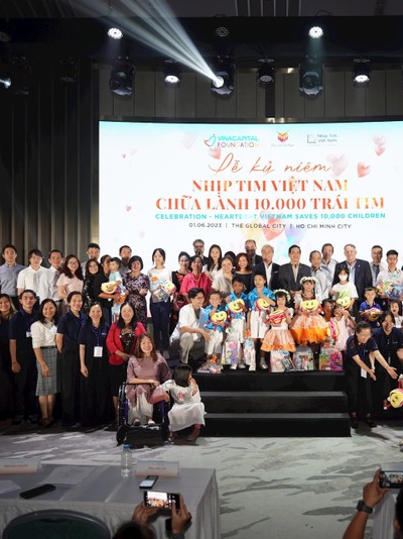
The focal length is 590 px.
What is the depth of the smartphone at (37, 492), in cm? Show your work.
Opposite edges: (20, 497), (55, 485)
Real size across the line of sight ≈ 15.3 cm
Apparent size = √((55 − 20)² + (497 − 485)²) = 37 px
Distance = focal length × real size ÷ apparent size = 590 × 15.3 ÷ 37 = 244.0 cm
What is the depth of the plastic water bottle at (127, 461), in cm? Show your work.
Opposite edges: (127, 444), (126, 477)
Real size across the line of sight ≈ 14.9 cm
Apparent size = √((127 − 126)² + (477 − 444)²) = 33 px
Distance = focal length × real size ÷ apparent size = 590 × 14.9 ÷ 33 = 266.4 cm
